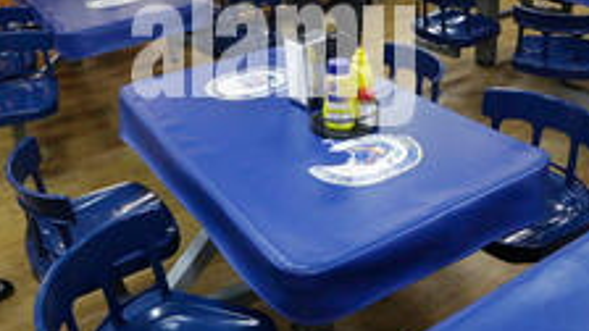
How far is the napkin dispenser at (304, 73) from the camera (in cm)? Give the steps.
Opposite edges: (307, 35), (308, 106)
Physical span ≈ 23.0 cm
Span in the image = √((308 − 307)² + (106 − 35)²) = 71 px
Focal length ≈ 630 px
Depth = focal length × physical span ÷ span in the image = 630 × 23.0 ÷ 71 = 204.1 cm
